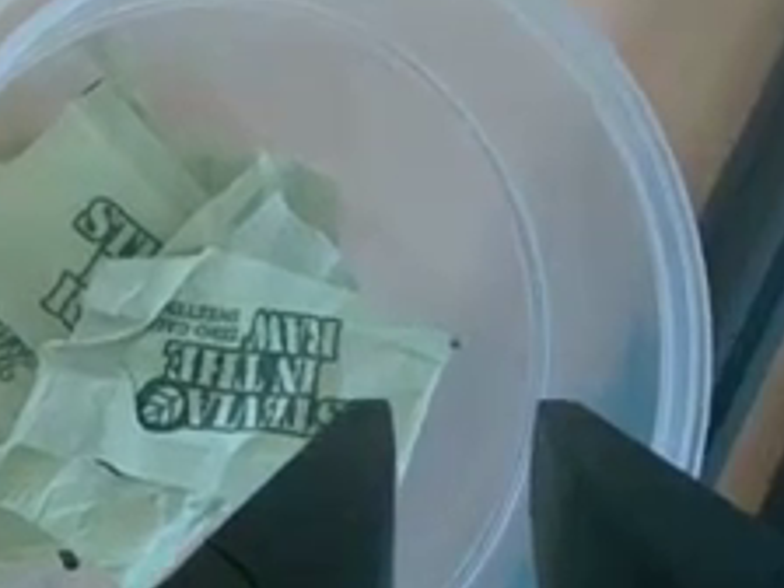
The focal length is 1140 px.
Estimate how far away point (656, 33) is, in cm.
25.6
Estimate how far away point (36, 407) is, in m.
0.157
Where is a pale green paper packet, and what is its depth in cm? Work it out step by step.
Location: (82, 204)
Opposite edges: (14, 158), (108, 257)
Span in the image = √((108 - 14)² + (257 - 158)²) = 137 px
Actual span ≈ 1.9 cm
Depth = focal length · actual span / span in the image = 1140 · 1.9 / 137 = 15.8 cm
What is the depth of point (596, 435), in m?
0.092
